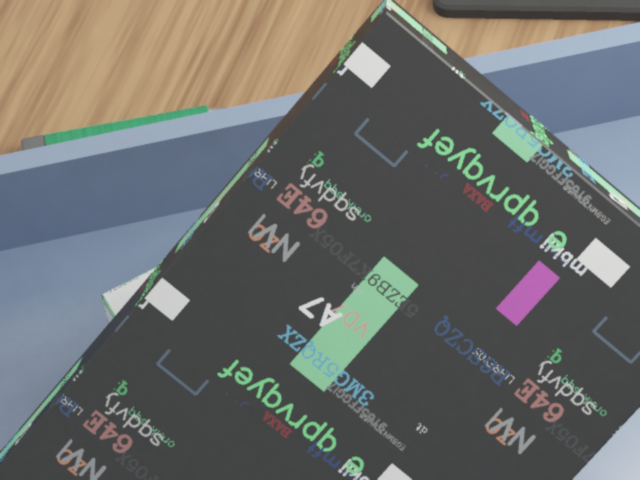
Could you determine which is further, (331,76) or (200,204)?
(200,204)

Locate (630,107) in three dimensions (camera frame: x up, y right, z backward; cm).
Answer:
(7.3, 17.0, -117.0)

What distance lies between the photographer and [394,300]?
90.0 cm

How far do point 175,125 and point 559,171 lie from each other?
27.9 centimetres

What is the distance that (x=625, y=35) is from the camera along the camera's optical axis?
1.119 meters

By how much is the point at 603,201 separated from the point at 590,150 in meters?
0.286

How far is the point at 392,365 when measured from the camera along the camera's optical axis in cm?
90.7

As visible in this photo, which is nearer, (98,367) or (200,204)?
(98,367)

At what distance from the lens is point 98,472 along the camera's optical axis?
3.031 ft

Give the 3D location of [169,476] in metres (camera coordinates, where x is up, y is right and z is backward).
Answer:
(-0.102, -0.065, -0.923)

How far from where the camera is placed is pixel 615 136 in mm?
1173

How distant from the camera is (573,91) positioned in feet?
3.751

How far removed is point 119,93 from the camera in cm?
120.2

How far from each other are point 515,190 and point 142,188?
299mm

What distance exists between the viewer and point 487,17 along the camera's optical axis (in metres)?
1.217

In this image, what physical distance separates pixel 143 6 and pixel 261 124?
0.167 m

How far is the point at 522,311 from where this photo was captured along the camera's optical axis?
0.899 meters

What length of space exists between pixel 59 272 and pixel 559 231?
0.347 meters

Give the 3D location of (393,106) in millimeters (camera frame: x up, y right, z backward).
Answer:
(55, 30, -880)

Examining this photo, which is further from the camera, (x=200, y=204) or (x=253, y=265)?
(x=200, y=204)

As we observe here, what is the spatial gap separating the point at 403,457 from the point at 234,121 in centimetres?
25.2
